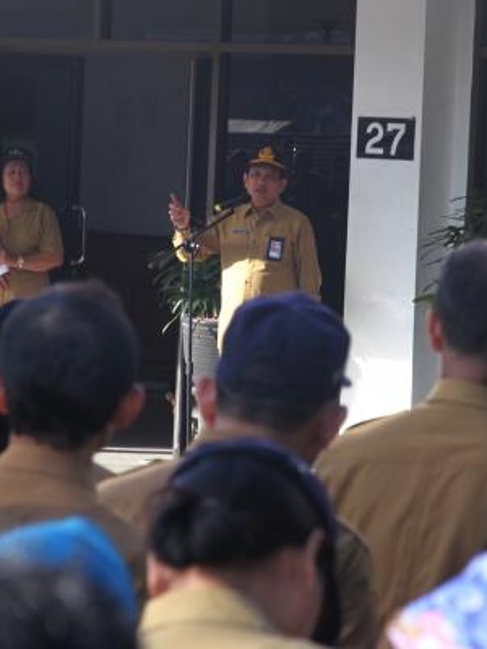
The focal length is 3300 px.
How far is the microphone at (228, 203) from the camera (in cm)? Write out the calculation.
Opposite edges: (212, 210), (247, 196)
Real size across the line of sight ~ 21.3 cm
Size in pixels = sqrt((247 - 212)**2 + (210 - 196)**2) = 38 px
Depth = focal length * real size / size in pixels = 3300 * 21.3 / 38 = 1849.7 cm
